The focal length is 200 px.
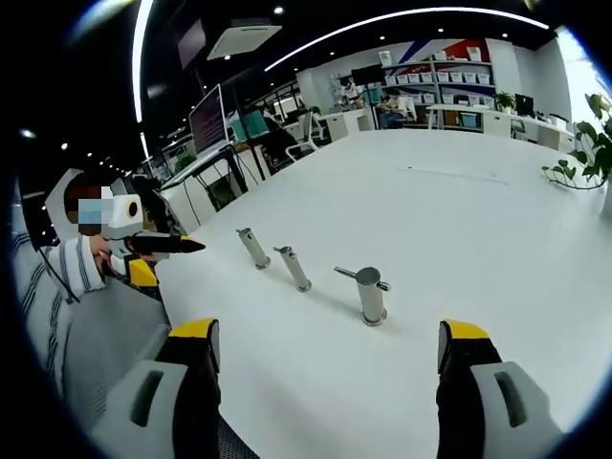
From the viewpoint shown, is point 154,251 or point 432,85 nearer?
point 154,251

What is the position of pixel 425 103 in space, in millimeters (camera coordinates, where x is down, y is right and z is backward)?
(-3190, 2607, -3716)

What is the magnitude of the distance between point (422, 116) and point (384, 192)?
5.096m

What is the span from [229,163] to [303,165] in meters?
0.382

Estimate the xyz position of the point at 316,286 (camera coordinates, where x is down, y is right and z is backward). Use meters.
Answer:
(0.064, -0.003, -0.240)

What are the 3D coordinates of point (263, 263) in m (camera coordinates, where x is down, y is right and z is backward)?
(0.045, -0.083, -0.294)

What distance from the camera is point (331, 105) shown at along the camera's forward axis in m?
5.185

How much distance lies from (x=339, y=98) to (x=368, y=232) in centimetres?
583.1

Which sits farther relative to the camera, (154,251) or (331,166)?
(331,166)

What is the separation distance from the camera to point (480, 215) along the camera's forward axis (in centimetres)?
24.5

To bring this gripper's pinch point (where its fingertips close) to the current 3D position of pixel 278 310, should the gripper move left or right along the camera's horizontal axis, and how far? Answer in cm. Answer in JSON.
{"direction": "left", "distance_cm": 5.1}

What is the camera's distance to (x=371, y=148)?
67.3cm

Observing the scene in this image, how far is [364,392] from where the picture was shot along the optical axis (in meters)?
0.125

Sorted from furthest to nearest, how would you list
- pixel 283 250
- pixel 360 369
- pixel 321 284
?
pixel 321 284
pixel 283 250
pixel 360 369

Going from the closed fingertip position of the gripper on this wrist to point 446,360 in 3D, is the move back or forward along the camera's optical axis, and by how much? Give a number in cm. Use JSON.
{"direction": "back", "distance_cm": 5.8}

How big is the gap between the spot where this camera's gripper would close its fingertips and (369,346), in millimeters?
68

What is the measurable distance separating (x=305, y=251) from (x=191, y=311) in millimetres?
207

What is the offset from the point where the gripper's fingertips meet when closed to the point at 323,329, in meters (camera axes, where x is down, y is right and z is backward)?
(0.035, 0.001, -0.063)

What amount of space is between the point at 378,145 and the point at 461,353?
2.469ft

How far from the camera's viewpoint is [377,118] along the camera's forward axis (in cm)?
356.2

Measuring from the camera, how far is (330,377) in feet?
0.475

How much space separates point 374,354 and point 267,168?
7.703 feet

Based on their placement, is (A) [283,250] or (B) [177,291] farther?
(B) [177,291]

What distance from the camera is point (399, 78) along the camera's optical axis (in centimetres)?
373.2

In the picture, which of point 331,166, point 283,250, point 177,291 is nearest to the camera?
point 283,250

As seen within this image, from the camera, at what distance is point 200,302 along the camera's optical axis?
0.266 metres

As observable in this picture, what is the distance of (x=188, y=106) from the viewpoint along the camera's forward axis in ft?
11.719
